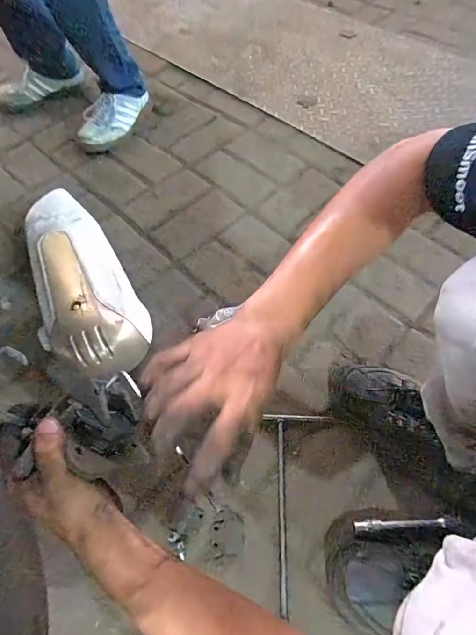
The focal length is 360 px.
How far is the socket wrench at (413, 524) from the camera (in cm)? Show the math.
Edges: (353, 525), (462, 524)
True size parallel to the image plane ≈ 15.4 cm
Size in the image = sqrt((462 - 353)^2 + (525 - 524)^2) = 109 px
Depth = focal length * true size / size in the image = 360 * 15.4 / 109 = 50.9 cm
